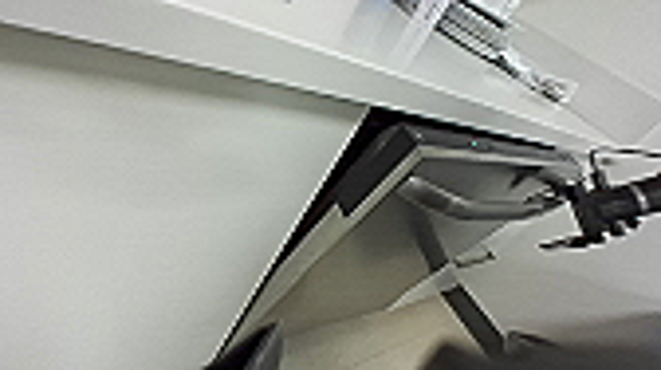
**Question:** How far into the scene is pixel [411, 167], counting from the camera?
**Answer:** 0.431 m

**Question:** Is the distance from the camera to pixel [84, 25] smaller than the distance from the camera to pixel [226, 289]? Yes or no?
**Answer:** yes

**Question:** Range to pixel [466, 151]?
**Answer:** 0.459 m

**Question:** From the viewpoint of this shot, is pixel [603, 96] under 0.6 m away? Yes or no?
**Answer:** no

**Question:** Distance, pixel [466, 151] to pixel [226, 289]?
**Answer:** 0.397 m

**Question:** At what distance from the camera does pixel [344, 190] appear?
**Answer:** 0.463 m

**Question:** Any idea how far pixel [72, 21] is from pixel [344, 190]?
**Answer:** 0.333 m

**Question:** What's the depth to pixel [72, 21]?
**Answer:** 0.178 m

